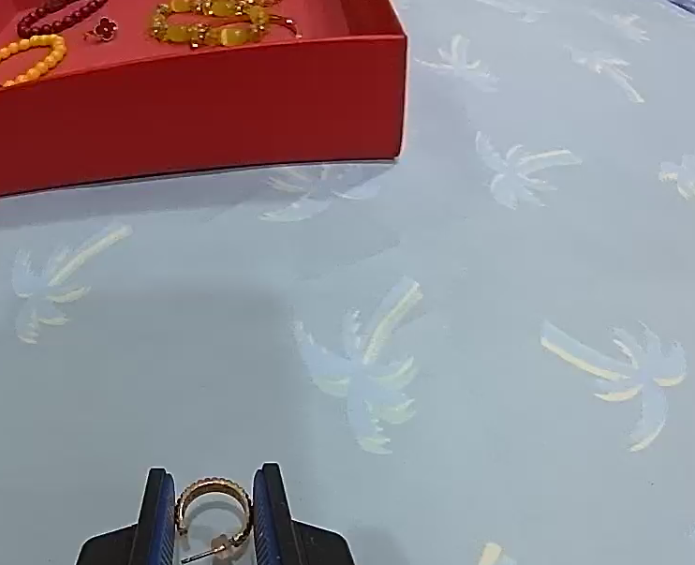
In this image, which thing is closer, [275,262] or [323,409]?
[323,409]

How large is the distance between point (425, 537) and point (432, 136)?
155 mm

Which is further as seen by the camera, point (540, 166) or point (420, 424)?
point (540, 166)

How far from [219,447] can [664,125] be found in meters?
0.250

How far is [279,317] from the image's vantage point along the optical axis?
0.169 meters

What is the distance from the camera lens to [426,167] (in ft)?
0.705

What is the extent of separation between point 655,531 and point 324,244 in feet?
0.434

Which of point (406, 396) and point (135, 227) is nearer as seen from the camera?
point (406, 396)

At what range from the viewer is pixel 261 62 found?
0.578 feet

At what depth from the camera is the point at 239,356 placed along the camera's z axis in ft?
0.525

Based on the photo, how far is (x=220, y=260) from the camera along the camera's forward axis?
183 mm

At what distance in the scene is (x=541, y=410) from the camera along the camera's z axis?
151 millimetres

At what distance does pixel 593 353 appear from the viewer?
164 millimetres

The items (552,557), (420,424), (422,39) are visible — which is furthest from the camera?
(422,39)

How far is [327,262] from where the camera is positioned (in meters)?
0.183

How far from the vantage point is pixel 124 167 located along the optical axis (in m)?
0.201

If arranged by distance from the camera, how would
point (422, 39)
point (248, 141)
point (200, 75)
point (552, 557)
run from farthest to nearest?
point (422, 39) → point (248, 141) → point (200, 75) → point (552, 557)

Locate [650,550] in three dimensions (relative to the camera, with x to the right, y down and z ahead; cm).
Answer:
(8.3, 6.5, 12.5)

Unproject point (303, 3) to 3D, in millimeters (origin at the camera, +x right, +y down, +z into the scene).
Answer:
(-18, -165, 316)

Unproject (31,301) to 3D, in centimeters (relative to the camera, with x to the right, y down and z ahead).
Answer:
(-10.3, 0.5, 17.1)

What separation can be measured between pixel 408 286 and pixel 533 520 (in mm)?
78

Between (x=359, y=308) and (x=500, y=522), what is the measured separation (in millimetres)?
73
